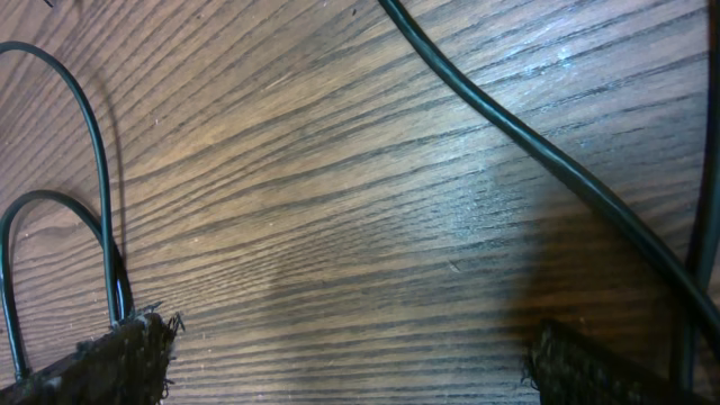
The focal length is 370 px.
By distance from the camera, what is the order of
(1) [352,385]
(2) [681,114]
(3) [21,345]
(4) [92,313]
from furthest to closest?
1. (3) [21,345]
2. (4) [92,313]
3. (1) [352,385]
4. (2) [681,114]

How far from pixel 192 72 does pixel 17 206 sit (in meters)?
0.158

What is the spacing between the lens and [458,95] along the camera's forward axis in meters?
0.103

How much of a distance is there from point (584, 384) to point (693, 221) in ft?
0.150

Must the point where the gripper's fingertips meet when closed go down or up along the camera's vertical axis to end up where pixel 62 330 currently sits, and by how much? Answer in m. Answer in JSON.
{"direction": "down", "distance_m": 0.039}

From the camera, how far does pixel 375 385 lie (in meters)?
0.121

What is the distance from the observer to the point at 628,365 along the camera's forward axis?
0.220ft

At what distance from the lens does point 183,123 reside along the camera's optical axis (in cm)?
15.4

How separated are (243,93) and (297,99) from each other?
0.025 m

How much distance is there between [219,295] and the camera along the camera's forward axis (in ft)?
0.492

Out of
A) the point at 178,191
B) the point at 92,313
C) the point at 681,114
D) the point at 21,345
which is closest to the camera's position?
the point at 681,114

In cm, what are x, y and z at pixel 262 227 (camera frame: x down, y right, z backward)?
(1.0, -3.6, -13.8)

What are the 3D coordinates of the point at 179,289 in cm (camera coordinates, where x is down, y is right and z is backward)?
(3.9, -7.8, -16.1)

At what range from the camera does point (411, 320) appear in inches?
4.49

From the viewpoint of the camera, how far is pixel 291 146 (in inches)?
5.12

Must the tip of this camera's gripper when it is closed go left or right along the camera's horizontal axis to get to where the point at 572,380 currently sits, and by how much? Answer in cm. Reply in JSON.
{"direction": "right", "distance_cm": 4.7}

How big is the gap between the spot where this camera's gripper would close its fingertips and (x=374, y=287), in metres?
0.026

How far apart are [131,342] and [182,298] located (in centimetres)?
8.6

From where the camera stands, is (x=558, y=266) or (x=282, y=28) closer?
(x=558, y=266)

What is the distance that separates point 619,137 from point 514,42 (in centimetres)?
3.6

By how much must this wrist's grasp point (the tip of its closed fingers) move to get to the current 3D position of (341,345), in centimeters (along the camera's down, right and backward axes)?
(1.5, -0.5, -3.1)

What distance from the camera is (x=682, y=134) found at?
0.083 meters

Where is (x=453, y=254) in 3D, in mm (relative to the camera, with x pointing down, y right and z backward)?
(16, 29, -107)

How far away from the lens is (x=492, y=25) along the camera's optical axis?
99mm

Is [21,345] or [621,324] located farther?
[21,345]

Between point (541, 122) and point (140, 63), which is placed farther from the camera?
point (140, 63)

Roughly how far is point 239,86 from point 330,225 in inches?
2.57
